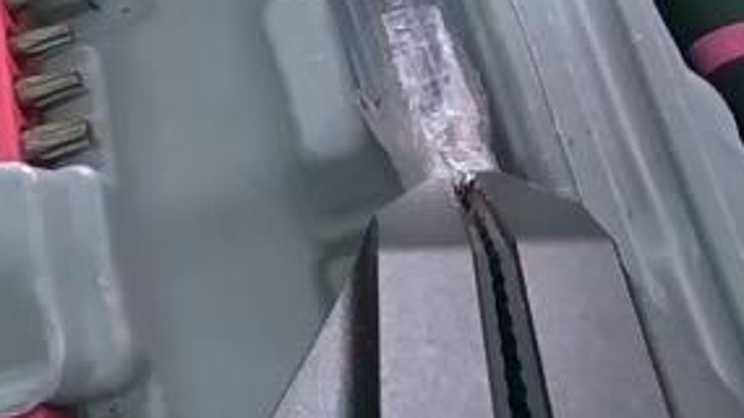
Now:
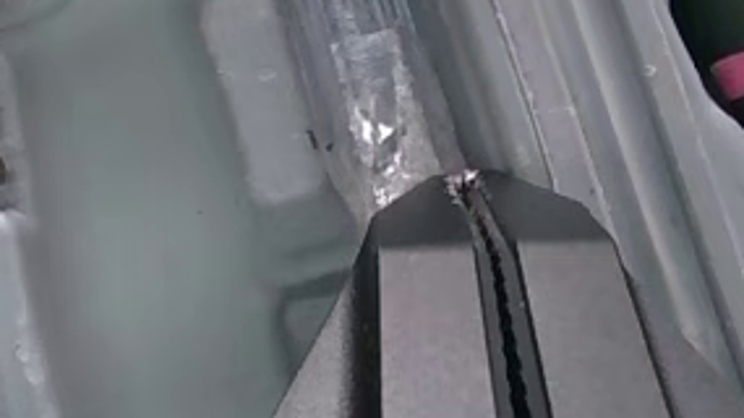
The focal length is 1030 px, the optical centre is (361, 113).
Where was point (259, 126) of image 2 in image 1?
[310, 99]
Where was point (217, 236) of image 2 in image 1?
[271, 194]
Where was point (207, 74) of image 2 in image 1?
[266, 63]
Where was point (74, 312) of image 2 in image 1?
[145, 256]
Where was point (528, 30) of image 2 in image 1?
[535, 10]
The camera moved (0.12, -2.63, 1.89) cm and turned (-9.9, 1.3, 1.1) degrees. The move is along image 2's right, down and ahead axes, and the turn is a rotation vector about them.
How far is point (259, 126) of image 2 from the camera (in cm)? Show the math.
Match in image 1: (310, 99)
Lens distortion: small
Corrected for the turn = (310, 99) rotated by (9.9, -1.3, -1.1) degrees = (283, -80)
Disparity in y = -80 - 126 = -206 px
Pixels from centre = -80 - 113 = -193 px
Depth = (focal length · move down - pixels from centre · move ahead) / disparity = (1030 · (-2.63) - (-193) · 1.89) / (-206) = (-2708.9 - (-364.77)) / (-206) = -2344.13 / (-206) = 11.4 cm
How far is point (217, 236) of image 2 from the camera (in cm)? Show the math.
Match in image 1: (271, 194)
Lens distortion: small
Corrected for the turn = (271, 194) rotated by (9.9, -1.3, -1.1) degrees = (247, 18)
Disparity in y = 18 - 236 = -218 px
Pixels from centre = 18 - 113 = -95 px
Depth = (focal length · move down - pixels from centre · move ahead) / disparity = (1030 · (-2.63) - (-95) · 1.89) / (-218) = (-2708.9 - (-179.55)) / (-218) = -2529.35 / (-218) = 11.6 cm
